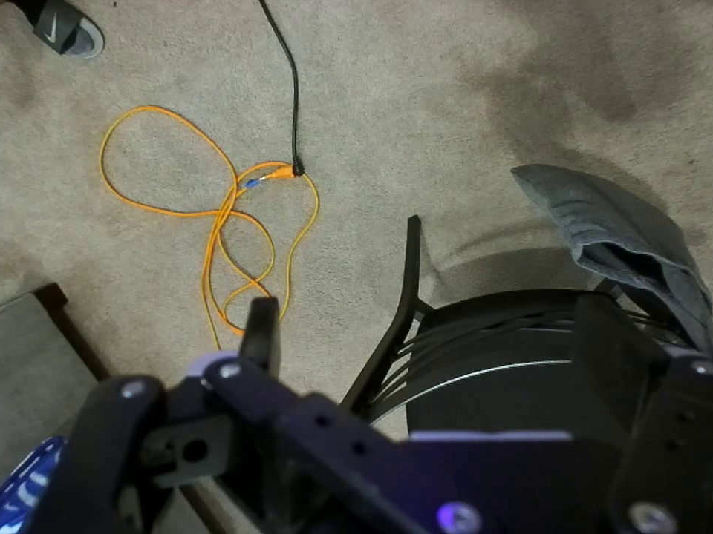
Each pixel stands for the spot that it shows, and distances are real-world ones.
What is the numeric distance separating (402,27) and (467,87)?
0.645 ft

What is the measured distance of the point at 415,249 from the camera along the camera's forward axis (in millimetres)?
1196

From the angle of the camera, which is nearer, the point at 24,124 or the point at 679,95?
the point at 679,95

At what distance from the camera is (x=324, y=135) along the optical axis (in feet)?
4.38

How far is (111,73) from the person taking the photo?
135.7 centimetres

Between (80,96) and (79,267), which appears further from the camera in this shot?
(79,267)

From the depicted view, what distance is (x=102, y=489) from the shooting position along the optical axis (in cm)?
8.1

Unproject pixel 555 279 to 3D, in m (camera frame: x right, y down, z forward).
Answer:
(0.497, 0.031, 1.391)

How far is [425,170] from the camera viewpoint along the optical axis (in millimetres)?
1331

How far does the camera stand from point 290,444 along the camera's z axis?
8.8cm

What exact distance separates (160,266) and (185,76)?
0.55 meters

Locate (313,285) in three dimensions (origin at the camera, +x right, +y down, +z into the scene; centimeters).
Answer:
(-12.0, 5.0, 150.7)

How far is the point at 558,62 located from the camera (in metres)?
1.20

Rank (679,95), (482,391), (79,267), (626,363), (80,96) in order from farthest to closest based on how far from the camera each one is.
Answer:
(79,267)
(80,96)
(679,95)
(482,391)
(626,363)

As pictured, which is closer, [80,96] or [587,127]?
[587,127]

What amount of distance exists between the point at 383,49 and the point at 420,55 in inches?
3.26

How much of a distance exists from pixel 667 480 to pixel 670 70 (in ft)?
4.34

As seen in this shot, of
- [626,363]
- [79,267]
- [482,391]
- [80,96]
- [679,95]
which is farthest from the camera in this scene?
[79,267]

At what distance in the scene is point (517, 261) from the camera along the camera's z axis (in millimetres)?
1388

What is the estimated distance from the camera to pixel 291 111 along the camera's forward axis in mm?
1316

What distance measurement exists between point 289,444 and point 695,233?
4.735 ft

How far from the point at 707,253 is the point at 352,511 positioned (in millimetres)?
1474

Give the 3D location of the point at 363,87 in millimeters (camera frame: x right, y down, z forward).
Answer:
(15, -419, 1275)
